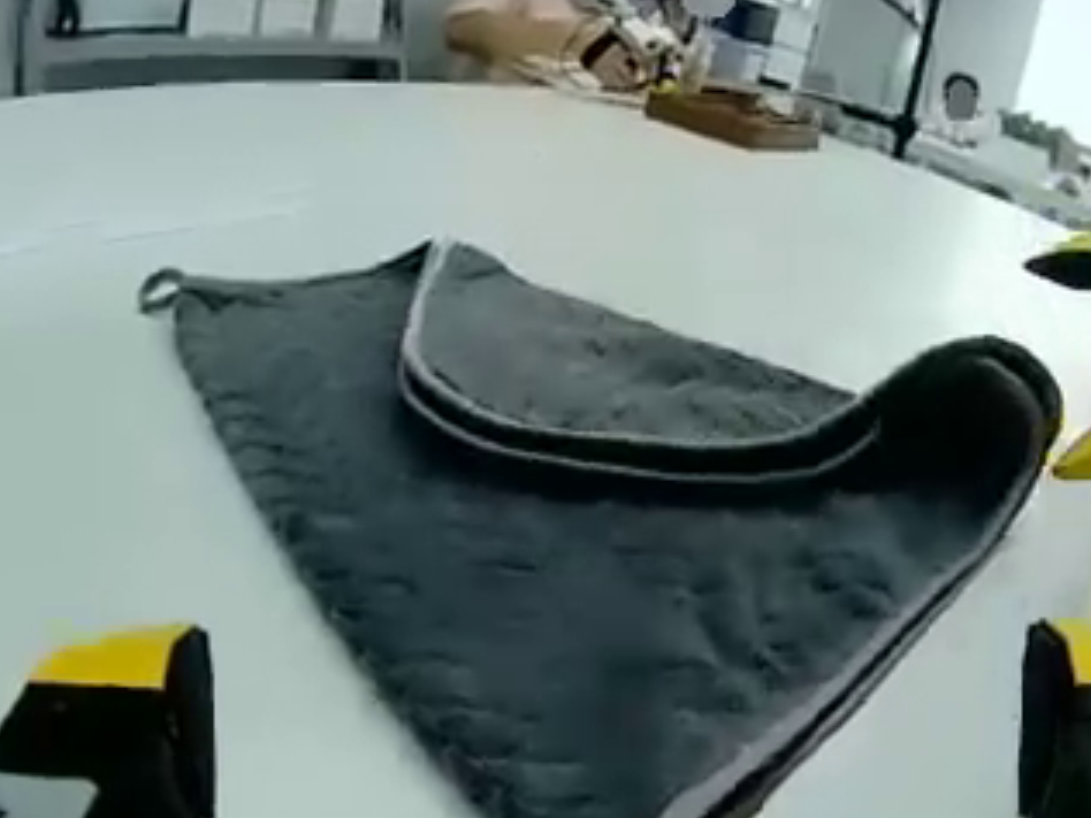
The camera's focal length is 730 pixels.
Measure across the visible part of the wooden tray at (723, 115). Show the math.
True size: about 36.0 cm
Opposite edges: (655, 94), (817, 144)
Apparent size = sqrt((817 - 655)^2 + (144 - 94)^2) = 170 px
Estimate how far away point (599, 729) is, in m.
0.181
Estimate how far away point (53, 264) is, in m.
0.362
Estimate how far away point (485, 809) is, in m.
0.158
